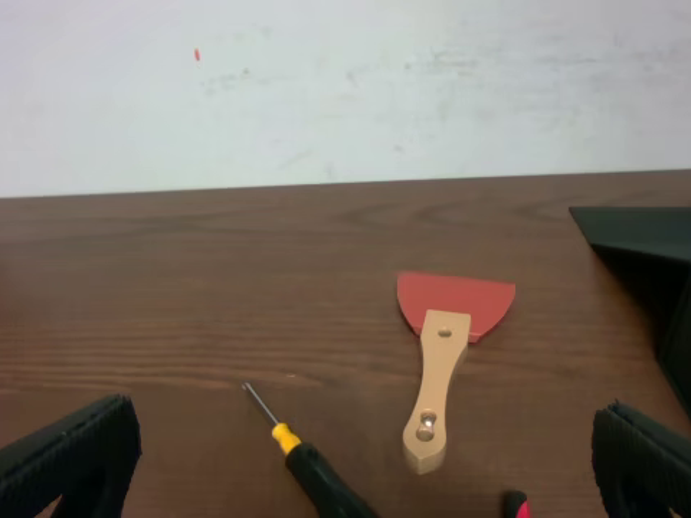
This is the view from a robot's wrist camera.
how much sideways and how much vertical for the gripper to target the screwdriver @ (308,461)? left by 1.3 inches, down by 5.5 inches
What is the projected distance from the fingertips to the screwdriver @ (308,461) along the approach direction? 4.3 inches
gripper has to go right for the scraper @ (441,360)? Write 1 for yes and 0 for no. 1
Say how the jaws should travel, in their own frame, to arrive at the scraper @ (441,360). right by 1.9 inches, down by 5.0 inches, forward by 7.2 inches
